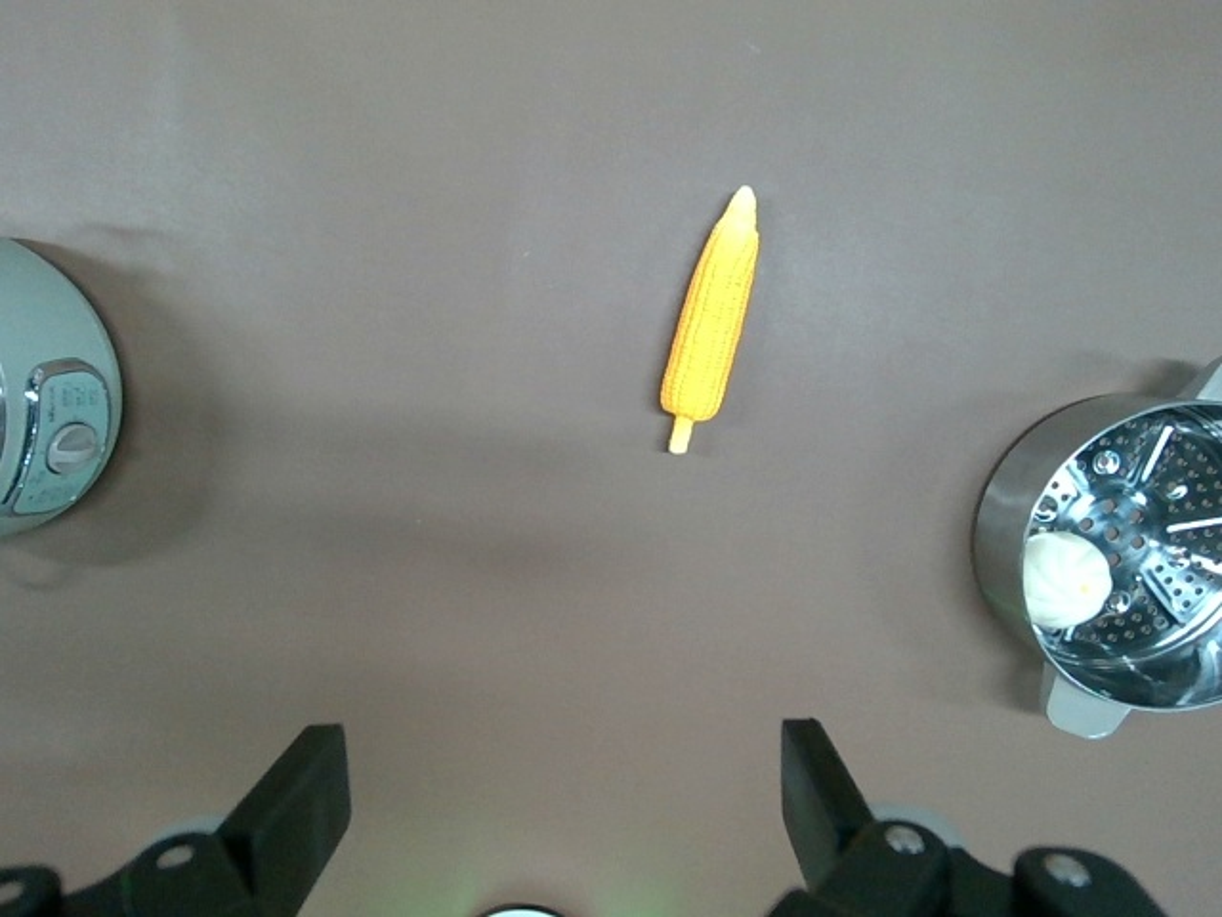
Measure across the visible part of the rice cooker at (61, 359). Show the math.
True size ~ 18.5 cm
Edges: (61, 274), (61, 512)
Size in pixels = 512 - 274 = 238 px
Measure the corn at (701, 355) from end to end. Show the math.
True size ~ 21.2 cm
Edges: (675, 454), (746, 188)
Size in pixels = sqrt((746 - 675)**2 + (454 - 188)**2) = 275 px
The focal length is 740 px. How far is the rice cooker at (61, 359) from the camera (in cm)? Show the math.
Distance from the camera = focal length * true size / size in pixels = 740 * 18.5 / 238 = 57.5 cm
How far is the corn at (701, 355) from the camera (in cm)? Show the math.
Distance from the camera = focal length * true size / size in pixels = 740 * 21.2 / 275 = 57.0 cm
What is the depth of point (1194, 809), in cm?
65.5
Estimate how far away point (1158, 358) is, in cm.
59.2
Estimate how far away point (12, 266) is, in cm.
53.1
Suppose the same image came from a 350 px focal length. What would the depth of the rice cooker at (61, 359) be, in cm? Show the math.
Distance from the camera = focal length * true size / size in pixels = 350 * 18.5 / 238 = 27.2 cm
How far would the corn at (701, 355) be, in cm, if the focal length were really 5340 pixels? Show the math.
Distance from the camera = focal length * true size / size in pixels = 5340 * 21.2 / 275 = 411.7 cm
